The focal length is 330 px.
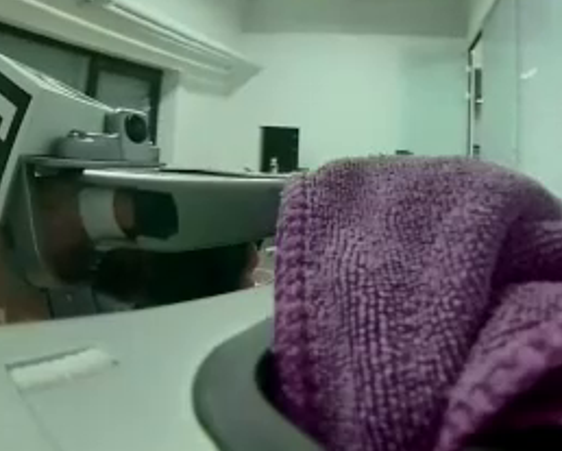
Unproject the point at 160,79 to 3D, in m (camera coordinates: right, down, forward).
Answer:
(-1.521, -1.584, 3.823)

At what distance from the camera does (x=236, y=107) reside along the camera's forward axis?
14.647 ft

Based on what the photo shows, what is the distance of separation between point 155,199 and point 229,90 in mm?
4686

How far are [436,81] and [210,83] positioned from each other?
2909 mm

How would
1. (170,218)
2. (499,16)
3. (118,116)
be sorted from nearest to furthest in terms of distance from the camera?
(170,218), (118,116), (499,16)

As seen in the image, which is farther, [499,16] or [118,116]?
[499,16]

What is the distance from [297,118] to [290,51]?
900mm

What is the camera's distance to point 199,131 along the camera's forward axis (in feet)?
13.96

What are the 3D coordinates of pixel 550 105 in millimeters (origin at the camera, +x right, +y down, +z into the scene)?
(1187, -468, 1074)

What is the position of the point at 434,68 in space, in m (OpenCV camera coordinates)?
(1.751, -1.808, 3.293)

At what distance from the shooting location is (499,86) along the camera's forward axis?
6.112 feet

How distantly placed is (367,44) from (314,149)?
1.49 m

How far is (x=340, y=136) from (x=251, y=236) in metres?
4.02

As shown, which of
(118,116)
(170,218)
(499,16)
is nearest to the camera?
(170,218)

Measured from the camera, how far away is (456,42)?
309.3cm

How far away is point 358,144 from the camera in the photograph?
12.838ft

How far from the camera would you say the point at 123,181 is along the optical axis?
0.510ft

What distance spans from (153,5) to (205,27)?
842 millimetres

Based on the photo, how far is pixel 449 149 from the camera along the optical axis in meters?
3.49

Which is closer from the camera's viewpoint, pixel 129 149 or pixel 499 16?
pixel 129 149

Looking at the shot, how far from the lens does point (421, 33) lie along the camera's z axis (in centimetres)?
323.5

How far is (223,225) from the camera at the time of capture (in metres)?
0.16
